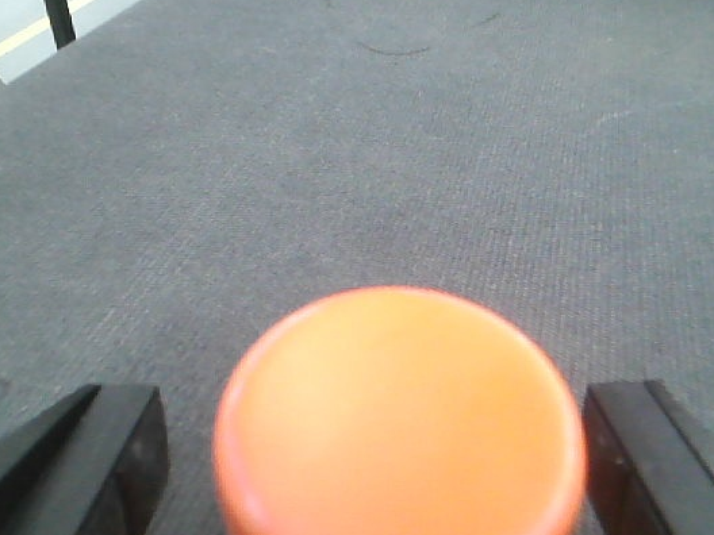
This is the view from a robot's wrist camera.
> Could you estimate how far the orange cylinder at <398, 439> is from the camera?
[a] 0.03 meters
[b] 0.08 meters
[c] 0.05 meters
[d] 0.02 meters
b
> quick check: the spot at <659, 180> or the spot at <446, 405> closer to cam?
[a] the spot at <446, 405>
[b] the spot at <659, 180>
a
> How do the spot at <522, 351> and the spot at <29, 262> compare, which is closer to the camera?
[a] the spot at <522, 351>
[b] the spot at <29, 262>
a
